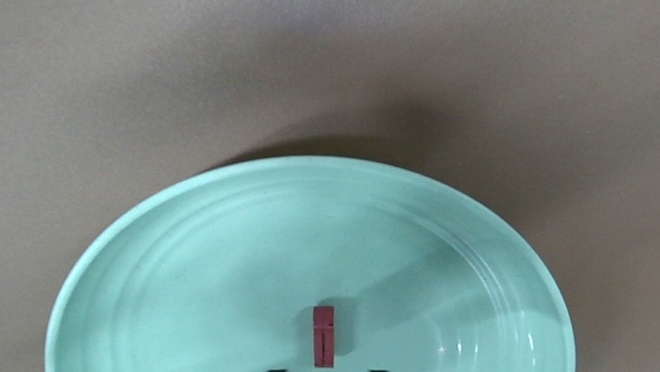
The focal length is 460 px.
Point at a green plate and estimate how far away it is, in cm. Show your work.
Position in the image: (151, 289)
Edge pixels: (47, 329), (572, 329)
Size in pixels = 572 - 47 = 525 px
True size ~ 18.3 cm
Distance from the camera = focal length * true size / size in pixels = 460 * 18.3 / 525 = 16.0 cm
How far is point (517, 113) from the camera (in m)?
0.159
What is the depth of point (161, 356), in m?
0.185
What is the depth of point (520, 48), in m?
0.151
